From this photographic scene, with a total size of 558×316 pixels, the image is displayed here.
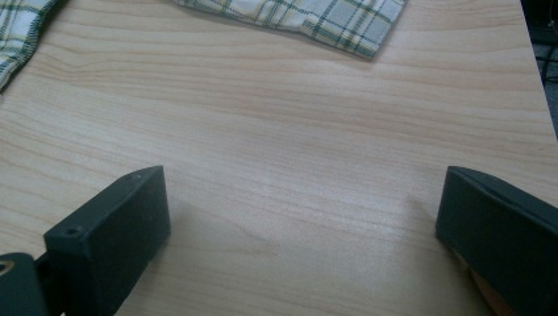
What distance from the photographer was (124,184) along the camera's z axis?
6.9 cm

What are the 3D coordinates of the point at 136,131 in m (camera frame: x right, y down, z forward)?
(-0.057, -0.011, 0.115)

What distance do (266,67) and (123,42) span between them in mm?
72

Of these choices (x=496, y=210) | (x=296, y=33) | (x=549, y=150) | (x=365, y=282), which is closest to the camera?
(x=496, y=210)

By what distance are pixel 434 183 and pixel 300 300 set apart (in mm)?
64

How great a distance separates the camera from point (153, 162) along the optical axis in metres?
0.109

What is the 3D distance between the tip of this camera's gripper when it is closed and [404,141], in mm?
43

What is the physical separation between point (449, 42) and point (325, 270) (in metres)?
0.124

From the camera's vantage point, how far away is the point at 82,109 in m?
0.120

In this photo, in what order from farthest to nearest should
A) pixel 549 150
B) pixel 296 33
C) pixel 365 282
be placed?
1. pixel 296 33
2. pixel 549 150
3. pixel 365 282

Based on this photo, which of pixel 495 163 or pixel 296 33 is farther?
pixel 296 33

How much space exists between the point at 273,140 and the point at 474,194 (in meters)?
0.068

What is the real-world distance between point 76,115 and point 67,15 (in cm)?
6.8

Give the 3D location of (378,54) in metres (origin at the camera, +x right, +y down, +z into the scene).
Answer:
(0.047, -0.049, 0.135)

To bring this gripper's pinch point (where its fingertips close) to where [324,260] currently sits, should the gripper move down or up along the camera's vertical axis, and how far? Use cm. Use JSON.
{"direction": "down", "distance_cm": 2.7}

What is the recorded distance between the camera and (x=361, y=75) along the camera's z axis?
0.129 m

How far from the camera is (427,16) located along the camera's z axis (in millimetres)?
147

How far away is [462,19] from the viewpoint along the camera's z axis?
14.6 centimetres

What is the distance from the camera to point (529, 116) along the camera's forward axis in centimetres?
11.9

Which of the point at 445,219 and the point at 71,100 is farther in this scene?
the point at 71,100

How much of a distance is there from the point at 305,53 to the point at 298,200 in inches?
2.87

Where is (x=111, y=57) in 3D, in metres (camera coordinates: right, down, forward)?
(-0.079, -0.047, 0.134)

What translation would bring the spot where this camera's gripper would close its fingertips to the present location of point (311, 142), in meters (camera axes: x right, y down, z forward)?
(0.004, -0.012, 0.000)

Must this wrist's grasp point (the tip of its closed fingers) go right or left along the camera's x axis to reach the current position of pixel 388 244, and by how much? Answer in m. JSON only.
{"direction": "right", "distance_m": 0.028}

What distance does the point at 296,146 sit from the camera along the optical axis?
11.2 centimetres

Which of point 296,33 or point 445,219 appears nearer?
point 445,219

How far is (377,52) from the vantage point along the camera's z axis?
5.33 inches
